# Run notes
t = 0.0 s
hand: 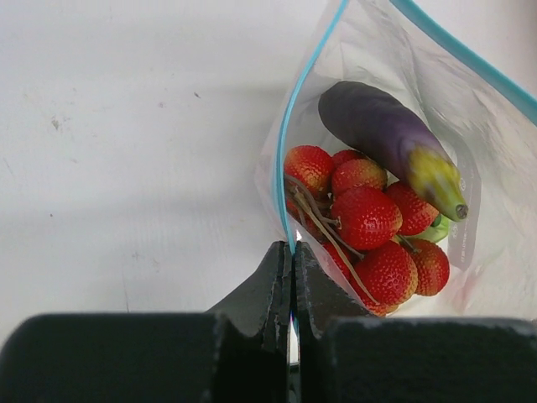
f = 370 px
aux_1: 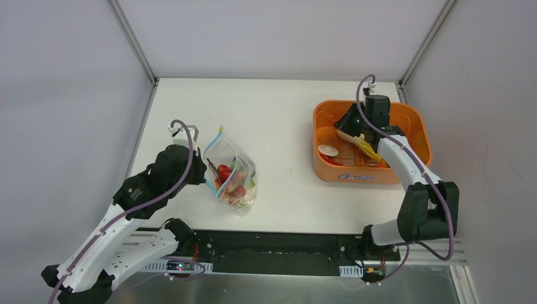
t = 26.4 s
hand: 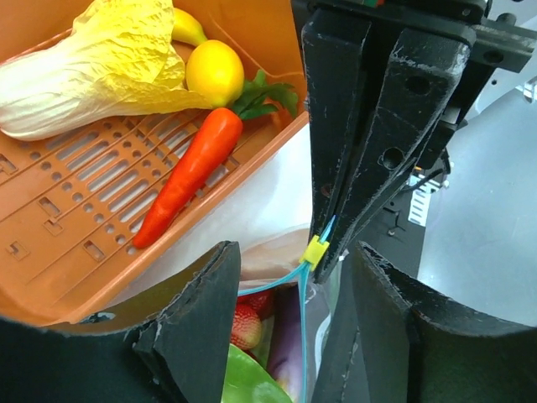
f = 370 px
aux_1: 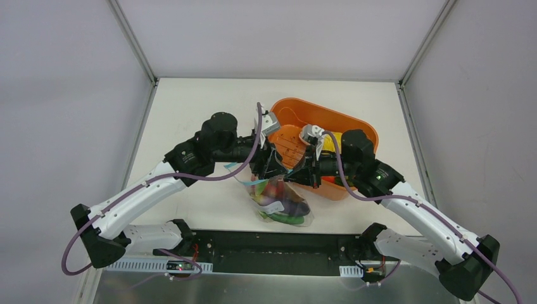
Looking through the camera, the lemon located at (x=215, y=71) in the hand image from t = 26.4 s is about 0.413 meters away.
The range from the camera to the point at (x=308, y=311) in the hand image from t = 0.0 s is 0.078 meters.
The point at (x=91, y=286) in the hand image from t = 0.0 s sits 0.353 meters from the camera.
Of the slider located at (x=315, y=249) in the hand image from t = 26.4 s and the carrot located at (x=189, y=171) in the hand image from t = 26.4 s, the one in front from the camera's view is the slider.
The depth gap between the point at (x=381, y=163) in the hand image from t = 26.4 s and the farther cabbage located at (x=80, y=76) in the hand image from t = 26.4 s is 0.217 meters.
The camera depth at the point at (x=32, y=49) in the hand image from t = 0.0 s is 0.370 meters.
